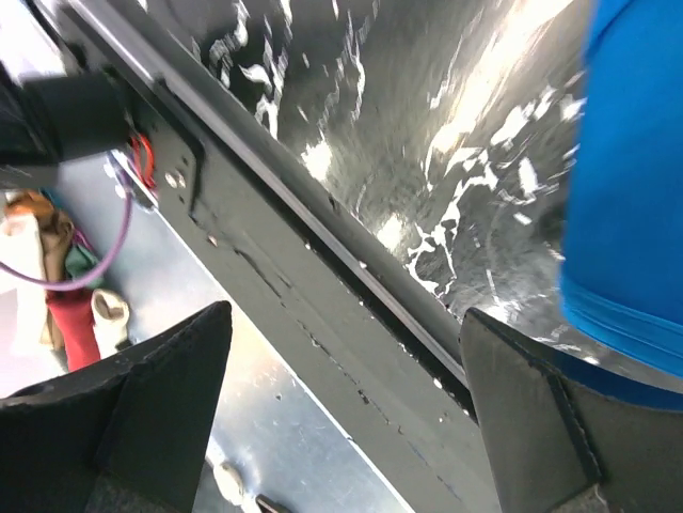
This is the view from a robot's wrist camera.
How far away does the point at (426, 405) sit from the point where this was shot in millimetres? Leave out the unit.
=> 249
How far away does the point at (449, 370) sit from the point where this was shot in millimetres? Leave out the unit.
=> 233
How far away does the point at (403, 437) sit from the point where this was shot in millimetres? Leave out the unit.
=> 276
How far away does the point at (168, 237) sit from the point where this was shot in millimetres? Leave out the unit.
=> 400
